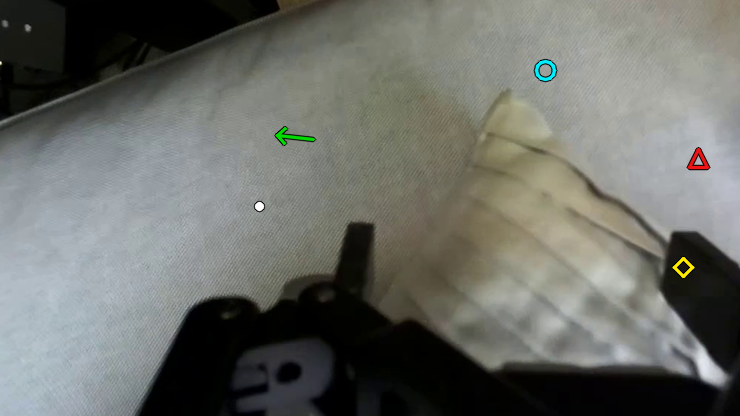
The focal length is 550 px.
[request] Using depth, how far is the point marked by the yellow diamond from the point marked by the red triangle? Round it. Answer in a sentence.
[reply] The straight-line distance between the point marked by the yellow diamond and the point marked by the red triangle is 11 cm.
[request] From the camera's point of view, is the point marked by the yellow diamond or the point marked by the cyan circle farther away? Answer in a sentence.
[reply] When the point marked by the cyan circle and the point marked by the yellow diamond are compared by camera distance, the farther is the point marked by the cyan circle.
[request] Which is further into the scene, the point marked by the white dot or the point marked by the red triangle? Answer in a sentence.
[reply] Between the point marked by the red triangle and the point marked by the white dot, the one that lies farther from the camera is the point marked by the white dot.
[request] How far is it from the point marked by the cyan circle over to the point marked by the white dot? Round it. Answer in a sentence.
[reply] A string stretched from the point marked by the cyan circle to the point marked by the white dot would measure 15 cm.
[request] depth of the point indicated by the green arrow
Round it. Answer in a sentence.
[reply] From the lens, the point indicated by the green arrow is about 27 cm away.
